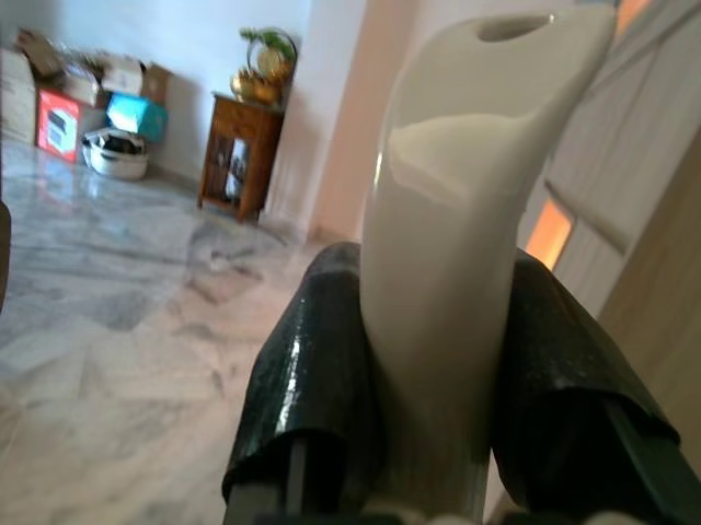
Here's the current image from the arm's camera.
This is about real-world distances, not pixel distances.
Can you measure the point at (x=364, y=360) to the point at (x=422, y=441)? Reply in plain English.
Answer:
Approximately 16 mm.
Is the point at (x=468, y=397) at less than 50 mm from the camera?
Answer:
no
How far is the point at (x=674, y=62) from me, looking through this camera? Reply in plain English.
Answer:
879 mm from the camera.
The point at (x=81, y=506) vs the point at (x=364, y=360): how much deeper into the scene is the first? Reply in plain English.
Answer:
Around 771 mm, I think.
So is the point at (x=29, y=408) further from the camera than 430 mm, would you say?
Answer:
yes
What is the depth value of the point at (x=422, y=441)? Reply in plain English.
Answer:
Its depth is about 65 mm.
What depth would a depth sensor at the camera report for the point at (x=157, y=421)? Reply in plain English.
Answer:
The camera is 1047 mm from the point at (x=157, y=421).
